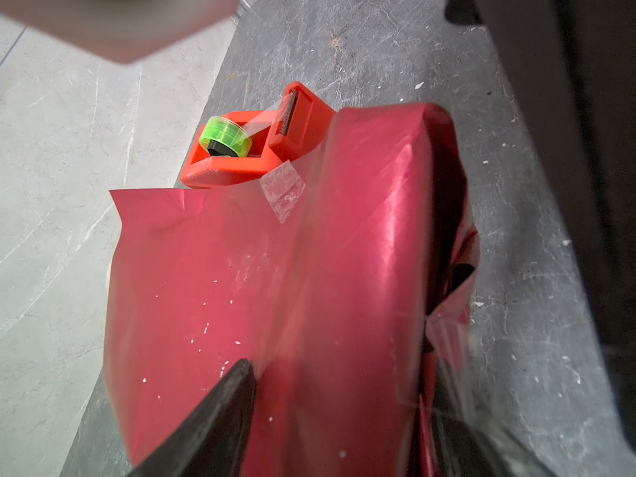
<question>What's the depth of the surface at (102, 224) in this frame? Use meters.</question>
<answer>0.449 meters</answer>
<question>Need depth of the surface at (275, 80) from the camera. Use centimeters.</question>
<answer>35.3 centimeters</answer>
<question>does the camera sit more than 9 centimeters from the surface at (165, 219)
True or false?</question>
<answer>True</answer>
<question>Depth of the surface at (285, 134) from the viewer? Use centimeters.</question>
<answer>16.1 centimeters</answer>
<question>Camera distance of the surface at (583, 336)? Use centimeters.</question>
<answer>9.4 centimeters</answer>
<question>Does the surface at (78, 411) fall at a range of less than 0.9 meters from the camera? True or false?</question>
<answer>True</answer>
